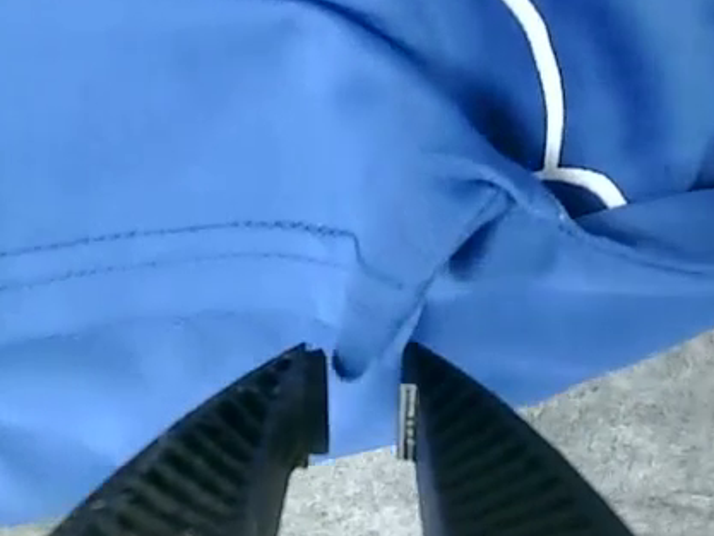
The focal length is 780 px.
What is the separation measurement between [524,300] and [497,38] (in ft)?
0.156

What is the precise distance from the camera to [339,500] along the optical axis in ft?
0.663

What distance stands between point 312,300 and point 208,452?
4.7cm

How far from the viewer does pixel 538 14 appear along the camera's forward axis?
0.398ft

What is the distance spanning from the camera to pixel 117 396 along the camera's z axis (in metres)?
0.161

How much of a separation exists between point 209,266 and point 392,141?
4.2cm

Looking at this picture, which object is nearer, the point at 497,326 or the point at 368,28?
the point at 368,28

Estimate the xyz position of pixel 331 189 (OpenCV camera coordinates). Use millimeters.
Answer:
(-4, -14, 135)

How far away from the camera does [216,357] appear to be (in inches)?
6.11

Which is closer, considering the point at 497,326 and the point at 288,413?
the point at 288,413

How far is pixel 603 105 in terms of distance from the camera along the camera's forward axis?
0.130m

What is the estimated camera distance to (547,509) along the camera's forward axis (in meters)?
0.093

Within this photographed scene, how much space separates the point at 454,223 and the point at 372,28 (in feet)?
0.114

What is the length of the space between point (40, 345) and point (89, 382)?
0.012m

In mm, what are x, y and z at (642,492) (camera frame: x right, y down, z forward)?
(72, 57, 195)

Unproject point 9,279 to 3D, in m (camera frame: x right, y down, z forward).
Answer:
(-0.063, 0.002, 0.145)

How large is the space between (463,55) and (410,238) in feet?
0.104

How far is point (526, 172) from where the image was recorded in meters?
0.130

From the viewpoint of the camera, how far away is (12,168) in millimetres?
134

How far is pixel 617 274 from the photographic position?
0.450 ft
